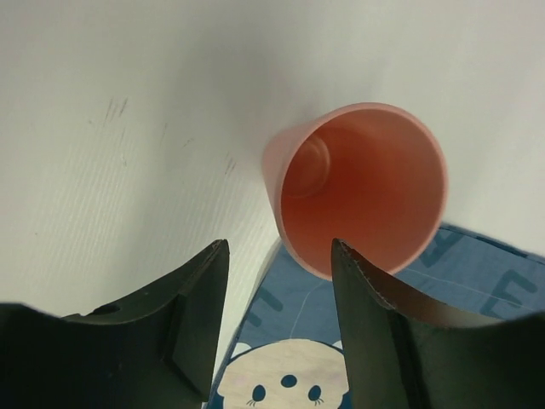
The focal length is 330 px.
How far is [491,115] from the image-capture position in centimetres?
29.7

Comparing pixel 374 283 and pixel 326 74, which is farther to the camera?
pixel 326 74

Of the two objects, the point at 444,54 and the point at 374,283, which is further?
the point at 444,54

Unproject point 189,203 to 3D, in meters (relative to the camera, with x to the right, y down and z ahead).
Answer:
(-0.070, -0.001, 0.265)

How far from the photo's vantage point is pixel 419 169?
17.1 centimetres

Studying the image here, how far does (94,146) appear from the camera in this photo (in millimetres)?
242

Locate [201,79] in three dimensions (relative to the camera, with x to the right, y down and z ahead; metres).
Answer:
(-0.056, -0.093, 0.245)

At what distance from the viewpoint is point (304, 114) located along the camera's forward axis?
0.265m

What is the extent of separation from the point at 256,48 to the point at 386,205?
0.150 meters

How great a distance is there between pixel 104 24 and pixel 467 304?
406 millimetres

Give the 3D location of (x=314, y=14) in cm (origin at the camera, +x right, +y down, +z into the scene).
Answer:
(2.8, -14.3, 24.9)

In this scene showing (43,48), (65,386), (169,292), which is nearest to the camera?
(65,386)

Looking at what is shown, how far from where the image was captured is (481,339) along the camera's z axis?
0.137ft

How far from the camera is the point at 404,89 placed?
0.276 metres

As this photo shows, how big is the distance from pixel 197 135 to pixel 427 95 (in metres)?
0.195

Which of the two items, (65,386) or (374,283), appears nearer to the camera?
(65,386)

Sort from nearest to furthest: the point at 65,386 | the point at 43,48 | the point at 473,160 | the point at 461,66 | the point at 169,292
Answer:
the point at 65,386 < the point at 169,292 < the point at 43,48 < the point at 461,66 < the point at 473,160

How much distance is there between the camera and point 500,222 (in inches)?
12.87

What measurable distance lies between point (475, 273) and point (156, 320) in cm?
35.4

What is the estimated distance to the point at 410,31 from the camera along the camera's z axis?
26.5 centimetres

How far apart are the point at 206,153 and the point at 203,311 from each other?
0.176 meters

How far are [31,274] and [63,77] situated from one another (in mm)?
151

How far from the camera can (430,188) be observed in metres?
0.168
